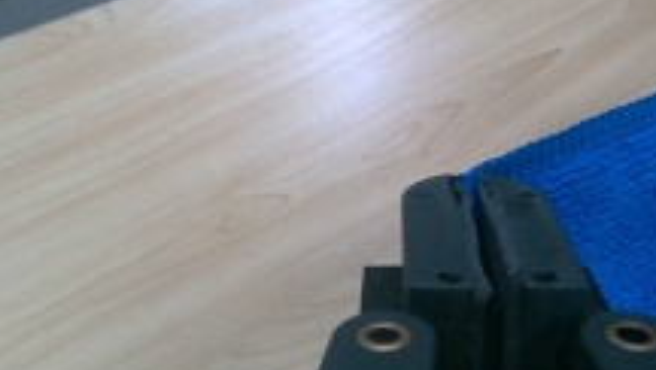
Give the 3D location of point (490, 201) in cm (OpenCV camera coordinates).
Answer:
(2.4, 0.2, 9.6)

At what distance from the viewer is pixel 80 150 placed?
308mm

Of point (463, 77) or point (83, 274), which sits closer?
point (83, 274)

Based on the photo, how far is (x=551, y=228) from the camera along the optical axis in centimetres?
8.6

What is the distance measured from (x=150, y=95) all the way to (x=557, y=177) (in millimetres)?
249

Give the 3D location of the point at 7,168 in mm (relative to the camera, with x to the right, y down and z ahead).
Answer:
(-138, -7, 303)

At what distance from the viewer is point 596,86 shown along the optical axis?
0.320m

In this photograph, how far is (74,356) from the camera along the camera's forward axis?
0.237m

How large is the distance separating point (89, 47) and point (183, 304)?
0.178 meters

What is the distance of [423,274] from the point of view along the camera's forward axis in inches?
3.12

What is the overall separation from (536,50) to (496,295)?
289mm

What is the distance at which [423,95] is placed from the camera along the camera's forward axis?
1.055 feet

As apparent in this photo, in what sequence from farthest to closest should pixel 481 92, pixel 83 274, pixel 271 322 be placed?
1. pixel 481 92
2. pixel 83 274
3. pixel 271 322

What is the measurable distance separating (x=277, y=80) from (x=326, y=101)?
0.098ft

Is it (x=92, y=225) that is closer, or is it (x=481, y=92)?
(x=92, y=225)

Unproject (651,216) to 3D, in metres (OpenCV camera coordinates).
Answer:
(0.066, 0.007, 0.129)

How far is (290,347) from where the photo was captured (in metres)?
0.234

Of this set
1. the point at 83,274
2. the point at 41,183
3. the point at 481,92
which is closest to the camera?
the point at 83,274

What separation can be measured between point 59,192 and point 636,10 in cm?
31.6

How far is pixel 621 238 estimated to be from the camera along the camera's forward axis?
0.415 feet

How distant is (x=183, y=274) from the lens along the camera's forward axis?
25.8 centimetres

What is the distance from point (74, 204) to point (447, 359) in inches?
9.48
